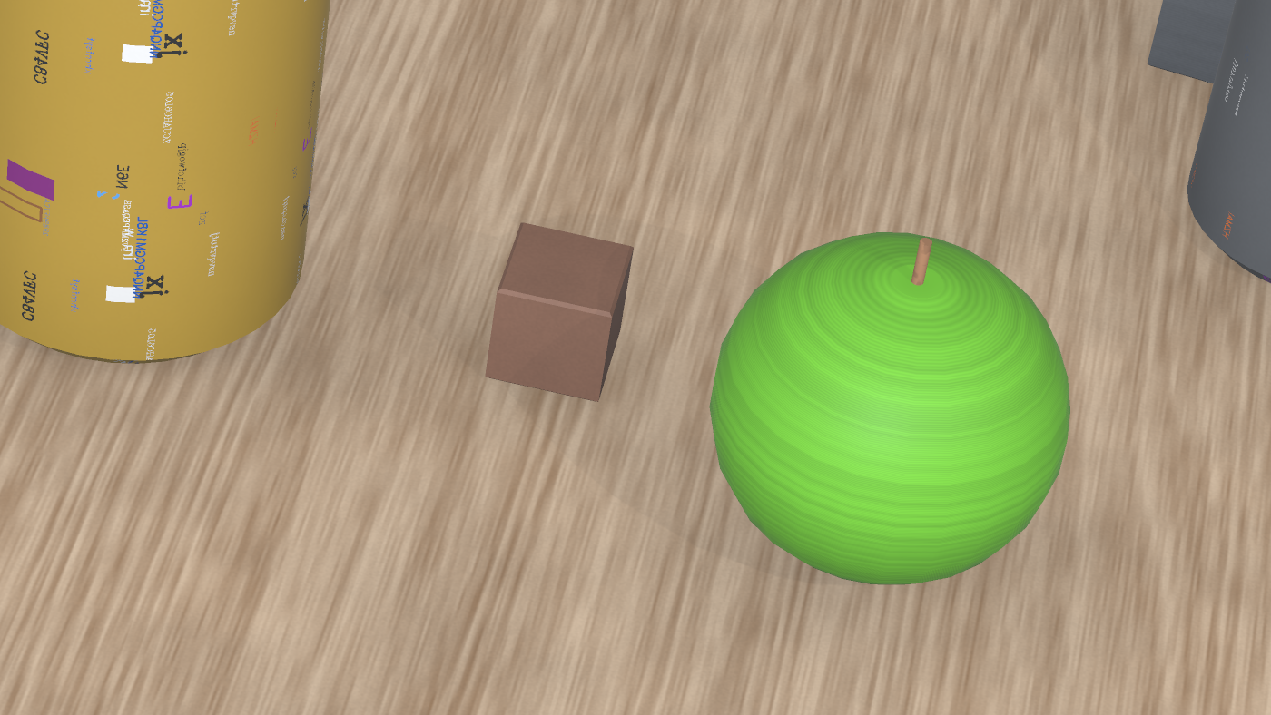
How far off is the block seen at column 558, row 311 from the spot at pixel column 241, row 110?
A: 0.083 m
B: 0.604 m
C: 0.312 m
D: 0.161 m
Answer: A
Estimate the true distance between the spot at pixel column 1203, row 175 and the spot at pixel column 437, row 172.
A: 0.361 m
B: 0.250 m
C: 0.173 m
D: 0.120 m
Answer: C
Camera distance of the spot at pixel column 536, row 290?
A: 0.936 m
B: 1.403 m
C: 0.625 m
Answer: A
